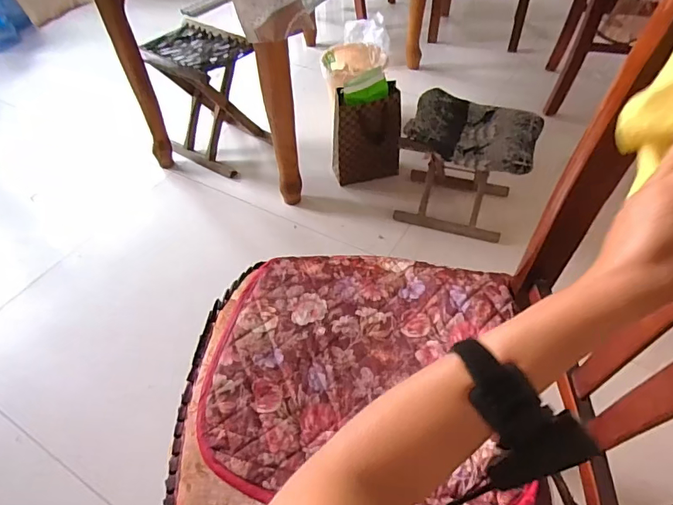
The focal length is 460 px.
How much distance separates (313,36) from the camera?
6.416 ft

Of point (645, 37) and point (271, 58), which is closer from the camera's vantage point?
point (645, 37)

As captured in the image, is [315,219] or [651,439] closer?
[651,439]

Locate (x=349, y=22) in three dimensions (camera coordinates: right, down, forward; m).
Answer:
(0.059, -1.019, 2.030)

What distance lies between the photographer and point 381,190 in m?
1.410

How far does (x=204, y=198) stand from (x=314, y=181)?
1.121ft

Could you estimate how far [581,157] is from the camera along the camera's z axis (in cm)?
45.9

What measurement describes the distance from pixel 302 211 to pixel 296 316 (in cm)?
74.8

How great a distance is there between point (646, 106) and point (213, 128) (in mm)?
1346

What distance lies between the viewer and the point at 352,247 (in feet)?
4.140

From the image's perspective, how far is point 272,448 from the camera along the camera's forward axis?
1.690 feet

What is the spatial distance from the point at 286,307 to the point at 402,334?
16.3 centimetres

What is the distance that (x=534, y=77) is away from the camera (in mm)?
1759

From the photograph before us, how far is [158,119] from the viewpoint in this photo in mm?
1377

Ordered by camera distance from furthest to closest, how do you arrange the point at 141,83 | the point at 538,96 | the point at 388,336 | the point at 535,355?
the point at 538,96 > the point at 141,83 > the point at 388,336 > the point at 535,355

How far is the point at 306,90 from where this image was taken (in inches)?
74.83

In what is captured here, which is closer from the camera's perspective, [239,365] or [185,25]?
[239,365]

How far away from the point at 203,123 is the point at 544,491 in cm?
138.5

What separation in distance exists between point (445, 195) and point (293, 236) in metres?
0.438

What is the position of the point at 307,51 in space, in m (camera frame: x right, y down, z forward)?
(-0.125, -0.869, 1.983)

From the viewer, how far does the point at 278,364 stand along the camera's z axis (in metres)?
0.584

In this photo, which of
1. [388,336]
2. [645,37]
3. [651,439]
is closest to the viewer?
[645,37]

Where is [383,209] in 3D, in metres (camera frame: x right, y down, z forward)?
(0.138, -0.127, 1.349)
